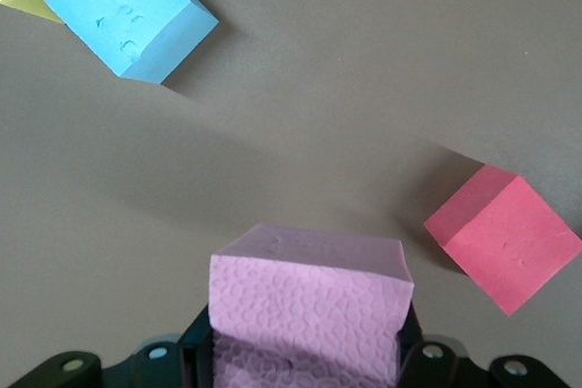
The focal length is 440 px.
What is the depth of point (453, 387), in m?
0.10
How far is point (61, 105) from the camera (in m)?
0.31
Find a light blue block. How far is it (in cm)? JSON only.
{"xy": [125, 5], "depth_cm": 24.8}
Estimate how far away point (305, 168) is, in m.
0.32
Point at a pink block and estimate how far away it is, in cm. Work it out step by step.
Pixel: (496, 228)
Endpoints: (459, 189), (547, 281)
Span in pixels = sqrt((547 - 459)^2 + (281 - 189)^2) = 127 px
Physical span ≈ 7.9 cm
Depth = focal length * physical span / span in pixels = 440 * 7.9 / 127 = 27.4 cm
